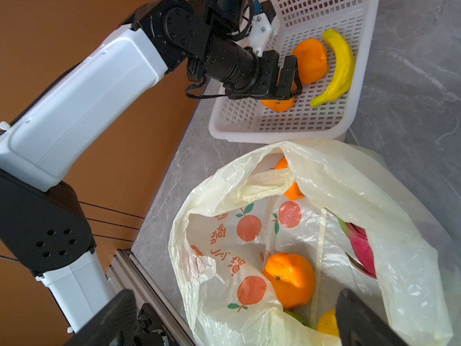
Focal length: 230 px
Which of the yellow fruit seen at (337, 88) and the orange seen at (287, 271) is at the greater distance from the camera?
the yellow fruit
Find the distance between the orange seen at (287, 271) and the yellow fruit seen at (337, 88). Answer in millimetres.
about 298 mm
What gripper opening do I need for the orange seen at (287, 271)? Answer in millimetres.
about 62 mm
